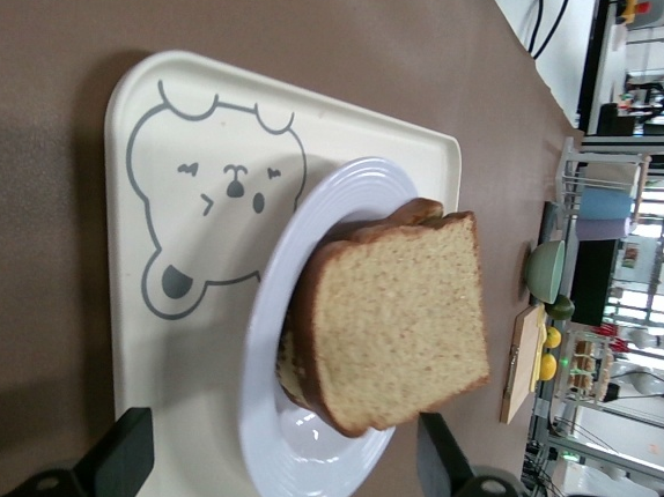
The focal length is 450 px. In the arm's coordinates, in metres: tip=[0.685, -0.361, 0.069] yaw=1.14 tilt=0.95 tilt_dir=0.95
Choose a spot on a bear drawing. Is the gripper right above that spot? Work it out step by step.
Bear drawing: pixel (213, 219)
Spot straight below the gripper: (166, 382)
Error right in the image ≈ 0.035 m
Error up in the image ≈ 0.071 m
Image right, in the arm's axes = (cos(yaw), sin(yaw)) = (cos(1.14), sin(1.14)) = (0.418, 0.909)
Image up, in the arm's axes = (-sin(yaw), cos(yaw)) = (-0.909, 0.418)
Move = error right × image right + error up × image up = 0.035 × (0.418, 0.909) + 0.071 × (-0.909, 0.418) = (-0.050, 0.061) m
New position = tip + move = (0.685, -0.361) + (-0.050, 0.061) = (0.635, -0.300) m
Distance to move = √((-0.050)² + 0.061²) = 0.079 m
Lined up (within 0.02 m)? 0.079 ≥ 0.02, so no
